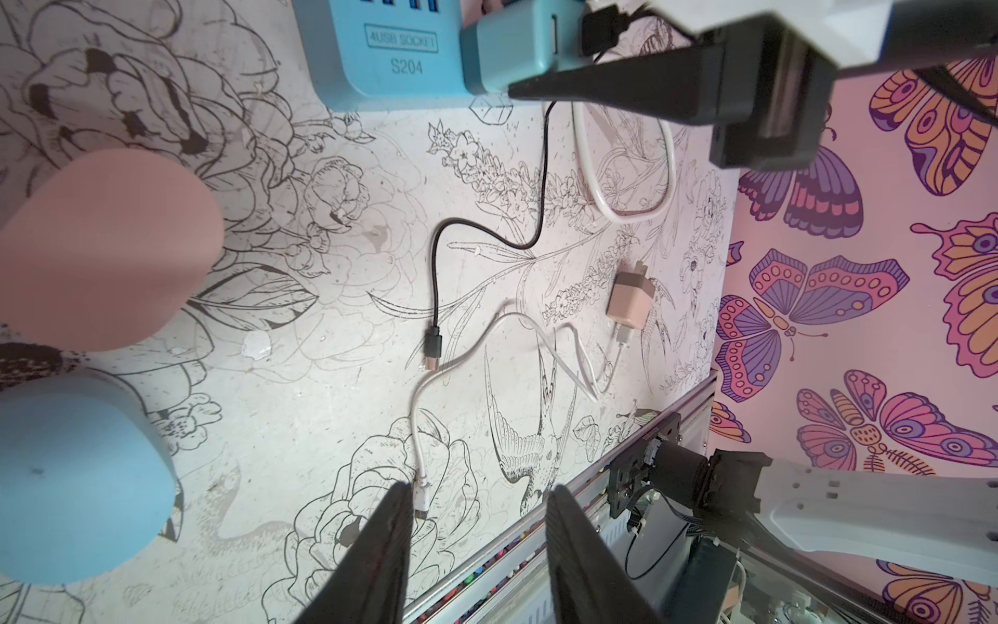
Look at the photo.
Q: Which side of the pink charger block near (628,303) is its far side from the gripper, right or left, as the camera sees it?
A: Right
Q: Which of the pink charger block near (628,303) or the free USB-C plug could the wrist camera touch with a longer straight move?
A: The pink charger block
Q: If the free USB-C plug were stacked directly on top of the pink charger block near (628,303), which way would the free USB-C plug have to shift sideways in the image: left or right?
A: Right
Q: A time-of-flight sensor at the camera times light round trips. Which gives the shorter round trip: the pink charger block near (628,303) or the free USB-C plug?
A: The free USB-C plug
